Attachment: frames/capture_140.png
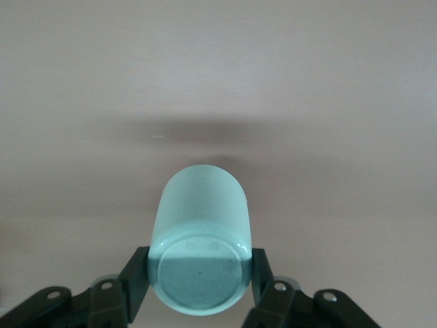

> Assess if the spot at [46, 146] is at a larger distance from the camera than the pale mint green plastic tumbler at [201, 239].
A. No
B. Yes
B. Yes
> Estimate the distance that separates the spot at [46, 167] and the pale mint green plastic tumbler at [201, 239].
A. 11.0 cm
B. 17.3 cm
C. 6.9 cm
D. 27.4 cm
D. 27.4 cm
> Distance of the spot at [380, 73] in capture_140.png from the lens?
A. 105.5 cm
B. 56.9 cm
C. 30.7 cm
C. 30.7 cm
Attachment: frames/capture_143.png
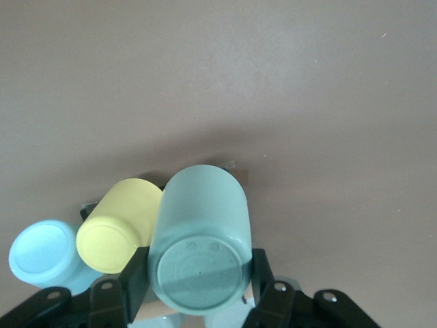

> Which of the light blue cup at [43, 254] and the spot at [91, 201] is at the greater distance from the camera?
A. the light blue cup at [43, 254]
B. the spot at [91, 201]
B. the spot at [91, 201]
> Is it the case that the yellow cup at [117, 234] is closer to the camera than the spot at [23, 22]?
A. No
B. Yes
B. Yes
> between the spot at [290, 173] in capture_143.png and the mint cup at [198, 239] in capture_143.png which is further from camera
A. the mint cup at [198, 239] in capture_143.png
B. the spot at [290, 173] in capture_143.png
B. the spot at [290, 173] in capture_143.png
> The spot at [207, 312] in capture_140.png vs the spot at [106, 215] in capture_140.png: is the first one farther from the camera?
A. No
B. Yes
A. No
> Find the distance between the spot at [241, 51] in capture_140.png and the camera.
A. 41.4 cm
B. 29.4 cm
B. 29.4 cm
